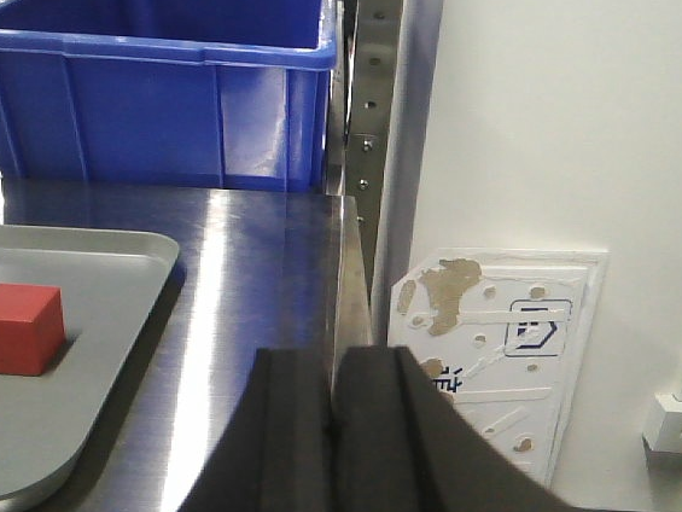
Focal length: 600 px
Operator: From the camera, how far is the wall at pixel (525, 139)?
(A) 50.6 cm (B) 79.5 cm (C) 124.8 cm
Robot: (B)
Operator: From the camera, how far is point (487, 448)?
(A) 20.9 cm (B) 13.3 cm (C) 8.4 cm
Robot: (C)
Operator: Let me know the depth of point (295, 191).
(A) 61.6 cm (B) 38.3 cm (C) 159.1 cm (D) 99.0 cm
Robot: (A)
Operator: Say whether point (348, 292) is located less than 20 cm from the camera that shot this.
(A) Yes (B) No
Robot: (B)
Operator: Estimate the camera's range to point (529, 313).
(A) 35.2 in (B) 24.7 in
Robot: (A)
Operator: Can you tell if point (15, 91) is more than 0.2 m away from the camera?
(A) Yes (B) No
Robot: (A)
